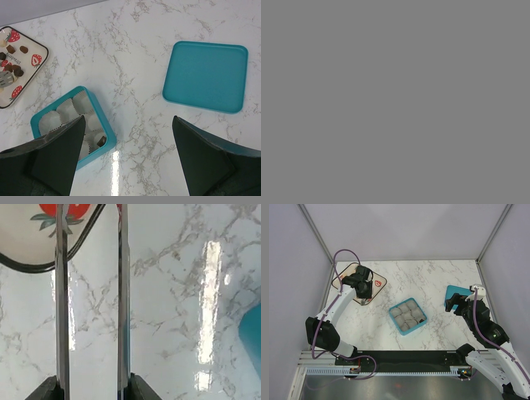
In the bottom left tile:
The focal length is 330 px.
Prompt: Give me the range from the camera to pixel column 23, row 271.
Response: 10.2 inches

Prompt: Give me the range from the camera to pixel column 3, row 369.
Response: 11.8 inches

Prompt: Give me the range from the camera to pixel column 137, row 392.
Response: 4.7 inches

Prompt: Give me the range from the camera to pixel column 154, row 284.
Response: 11.3 inches

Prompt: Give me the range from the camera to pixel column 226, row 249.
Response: 11.1 inches

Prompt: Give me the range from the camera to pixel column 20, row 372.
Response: 11.9 inches

